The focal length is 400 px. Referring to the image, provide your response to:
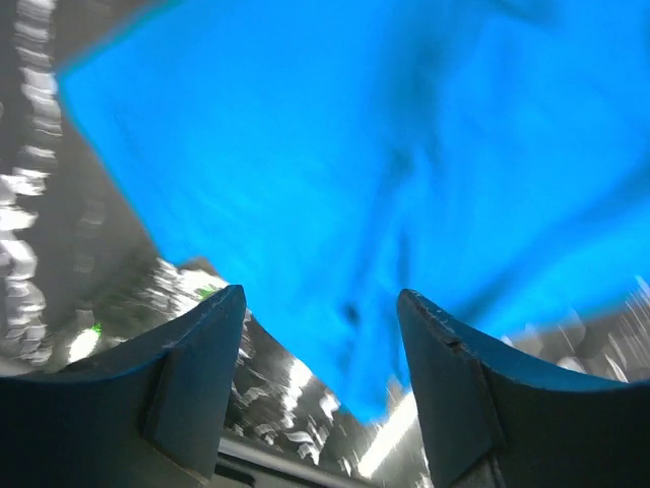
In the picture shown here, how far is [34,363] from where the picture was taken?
34.8 centimetres

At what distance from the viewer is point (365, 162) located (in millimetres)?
238

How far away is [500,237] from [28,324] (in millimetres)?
374

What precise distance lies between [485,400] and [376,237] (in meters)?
0.189

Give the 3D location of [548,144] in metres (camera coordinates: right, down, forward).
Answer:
(0.126, -0.058, 0.222)

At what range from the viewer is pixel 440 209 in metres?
0.246

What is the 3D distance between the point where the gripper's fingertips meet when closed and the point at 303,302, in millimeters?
141

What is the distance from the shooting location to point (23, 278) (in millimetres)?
305

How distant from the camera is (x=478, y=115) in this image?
22.0 cm

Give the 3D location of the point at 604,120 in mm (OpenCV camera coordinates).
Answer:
(151, -69, 213)

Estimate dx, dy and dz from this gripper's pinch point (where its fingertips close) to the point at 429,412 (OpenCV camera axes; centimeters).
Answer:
(3.1, 2.7, -3.7)

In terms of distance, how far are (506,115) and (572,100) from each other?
34 millimetres

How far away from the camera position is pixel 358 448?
0.360 meters

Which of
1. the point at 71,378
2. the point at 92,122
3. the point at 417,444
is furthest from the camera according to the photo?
the point at 417,444

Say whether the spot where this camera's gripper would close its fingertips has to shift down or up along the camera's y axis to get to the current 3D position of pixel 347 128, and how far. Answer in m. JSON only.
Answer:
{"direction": "up", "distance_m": 0.088}

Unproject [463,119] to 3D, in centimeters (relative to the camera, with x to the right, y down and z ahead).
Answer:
(7.7, -7.2, 22.1)

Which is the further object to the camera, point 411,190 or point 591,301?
point 591,301

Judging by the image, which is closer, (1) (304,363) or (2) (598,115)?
(2) (598,115)

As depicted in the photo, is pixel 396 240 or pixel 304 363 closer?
pixel 396 240

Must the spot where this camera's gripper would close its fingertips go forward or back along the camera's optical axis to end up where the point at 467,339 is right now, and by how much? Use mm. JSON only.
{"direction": "back", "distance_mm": 54}

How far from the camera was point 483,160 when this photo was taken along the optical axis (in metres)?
0.230

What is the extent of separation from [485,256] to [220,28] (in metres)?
0.209

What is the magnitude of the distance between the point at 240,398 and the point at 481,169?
0.267 meters

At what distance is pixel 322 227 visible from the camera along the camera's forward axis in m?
0.260

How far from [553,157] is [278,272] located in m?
0.186

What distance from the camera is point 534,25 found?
19.8 centimetres

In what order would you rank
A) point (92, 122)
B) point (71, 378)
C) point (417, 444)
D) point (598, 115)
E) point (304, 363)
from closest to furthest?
point (71, 378) → point (598, 115) → point (92, 122) → point (304, 363) → point (417, 444)
